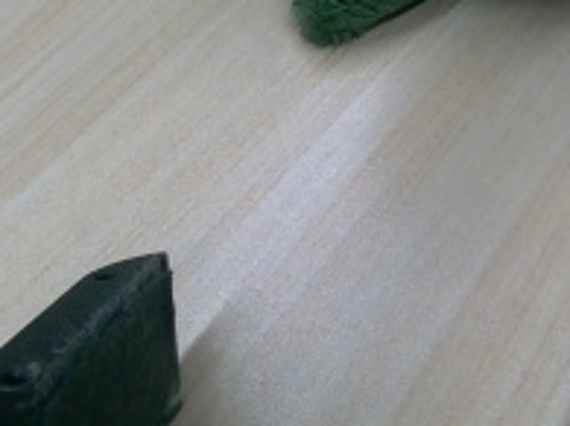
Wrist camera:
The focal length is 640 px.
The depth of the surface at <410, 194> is 4.7 inches.
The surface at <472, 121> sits 5.0 inches from the camera.
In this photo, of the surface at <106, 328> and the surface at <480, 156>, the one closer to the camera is the surface at <106, 328>.
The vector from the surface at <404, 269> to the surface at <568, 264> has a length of 1.2 inches.
